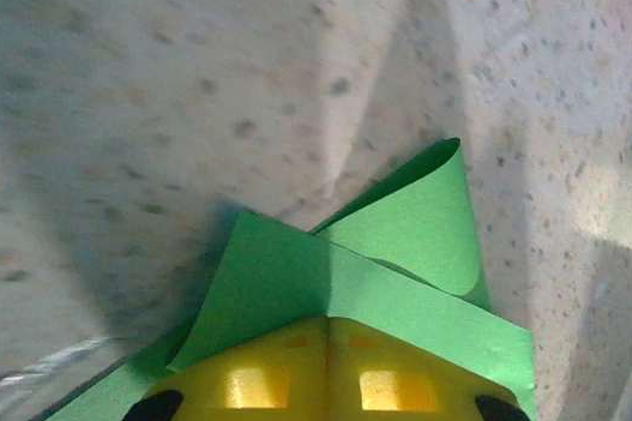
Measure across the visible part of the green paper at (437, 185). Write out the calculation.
Physical span ≈ 3.1 cm
Edges: (400, 270), (457, 140)
Apparent span = √((457 − 400)² + (270 − 140)²) = 142 px
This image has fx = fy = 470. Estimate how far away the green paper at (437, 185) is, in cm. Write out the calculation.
Depth = focal length × physical span ÷ apparent span = 470 × 3.1 ÷ 142 = 10.3 cm
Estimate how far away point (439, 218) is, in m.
0.104
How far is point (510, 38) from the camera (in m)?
0.103
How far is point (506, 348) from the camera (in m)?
0.135
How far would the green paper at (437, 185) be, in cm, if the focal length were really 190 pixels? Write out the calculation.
Depth = focal length × physical span ÷ apparent span = 190 × 3.1 ÷ 142 = 4.1 cm
